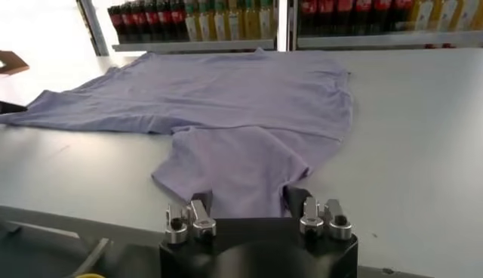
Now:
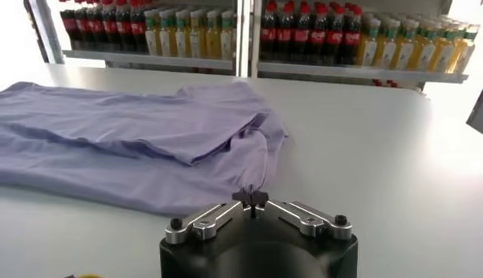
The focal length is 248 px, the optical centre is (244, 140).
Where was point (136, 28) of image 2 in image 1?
[176, 16]
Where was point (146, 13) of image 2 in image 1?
[185, 0]
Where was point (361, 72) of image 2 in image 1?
[413, 37]
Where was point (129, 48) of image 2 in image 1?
[170, 37]
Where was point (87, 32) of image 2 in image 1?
[132, 26]
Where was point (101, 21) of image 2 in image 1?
[144, 13]
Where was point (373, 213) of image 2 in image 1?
[464, 172]
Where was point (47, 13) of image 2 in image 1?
[92, 11]
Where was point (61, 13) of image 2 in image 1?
[108, 10]
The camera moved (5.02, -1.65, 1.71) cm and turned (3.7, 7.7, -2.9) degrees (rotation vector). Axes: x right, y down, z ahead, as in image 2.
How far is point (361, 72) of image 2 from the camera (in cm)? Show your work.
Same point in image 1: (413, 37)
Lens distortion: small
With the camera's turn undone = (413, 37) rotated by (-3.7, -7.7, 2.9) degrees = (369, 69)
Parallax in x = 369 - 361 = 8 px, too small to triangulate
Estimated depth ≈ 104.9 cm
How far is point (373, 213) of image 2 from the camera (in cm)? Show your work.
Same point in image 1: (464, 172)
Lens distortion: small
With the camera's turn undone = (464, 172) rotated by (-3.7, -7.7, 2.9) degrees = (410, 194)
Parallax in x = 410 - 373 = 37 px
Pixels from centre = 410 - 244 = 166 px
Depth = (focal length * move right - pixels from centre * move ahead) / parallax = (248 * 5.02 - 166 * 1.71) / 37 = (1244.96 - 283.86) / 37 = 961.1 / 37 = 26.0 cm
